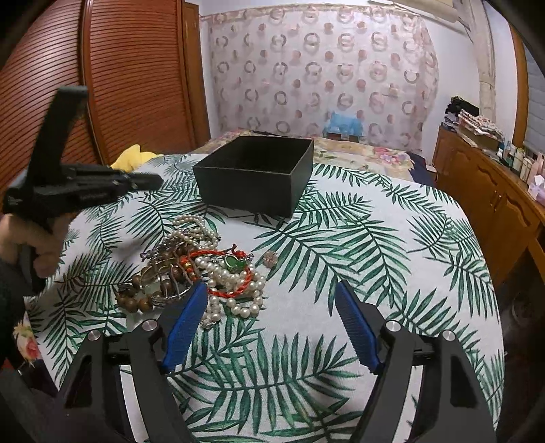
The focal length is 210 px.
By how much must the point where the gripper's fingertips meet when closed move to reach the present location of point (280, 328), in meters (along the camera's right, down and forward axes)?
(0.005, 0.038, 0.017)

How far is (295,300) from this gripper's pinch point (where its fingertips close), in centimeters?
4.4

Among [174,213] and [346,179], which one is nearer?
[174,213]

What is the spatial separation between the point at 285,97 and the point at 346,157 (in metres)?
1.16

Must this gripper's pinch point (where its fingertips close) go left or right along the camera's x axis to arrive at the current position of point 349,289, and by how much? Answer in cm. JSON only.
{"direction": "right", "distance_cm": 3.9}

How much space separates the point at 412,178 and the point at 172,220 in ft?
3.79

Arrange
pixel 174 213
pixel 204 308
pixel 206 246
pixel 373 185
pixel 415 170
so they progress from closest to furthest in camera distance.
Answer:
pixel 204 308 → pixel 206 246 → pixel 174 213 → pixel 373 185 → pixel 415 170

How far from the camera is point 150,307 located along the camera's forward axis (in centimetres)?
14.8

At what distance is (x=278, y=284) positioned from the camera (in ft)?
0.58

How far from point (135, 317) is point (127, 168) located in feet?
2.23

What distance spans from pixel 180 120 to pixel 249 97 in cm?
105.7

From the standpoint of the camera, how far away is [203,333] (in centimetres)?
14.4

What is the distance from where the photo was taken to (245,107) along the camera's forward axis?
6.451 feet

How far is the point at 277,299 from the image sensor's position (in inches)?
6.53

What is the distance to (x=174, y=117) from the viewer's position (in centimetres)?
108.9

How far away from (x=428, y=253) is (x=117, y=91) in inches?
49.26

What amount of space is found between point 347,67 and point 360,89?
0.821 feet

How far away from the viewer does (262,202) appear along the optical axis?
0.787ft

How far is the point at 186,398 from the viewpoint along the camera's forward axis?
10.2 centimetres

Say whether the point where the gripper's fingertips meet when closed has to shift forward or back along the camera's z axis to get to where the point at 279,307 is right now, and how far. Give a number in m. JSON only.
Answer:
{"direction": "forward", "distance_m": 0.031}

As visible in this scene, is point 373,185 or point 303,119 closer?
point 373,185

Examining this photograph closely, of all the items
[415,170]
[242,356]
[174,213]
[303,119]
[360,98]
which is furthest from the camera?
[303,119]

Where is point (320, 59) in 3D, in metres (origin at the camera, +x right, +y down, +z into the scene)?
(0.455, -1.580, 1.431)

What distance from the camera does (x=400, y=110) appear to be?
1.44 metres

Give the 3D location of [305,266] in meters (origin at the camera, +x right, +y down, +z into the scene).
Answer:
(0.031, 0.034, 0.190)

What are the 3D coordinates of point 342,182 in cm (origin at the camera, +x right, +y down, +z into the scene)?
(10.7, -7.1, 30.0)

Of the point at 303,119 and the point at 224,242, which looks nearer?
the point at 224,242
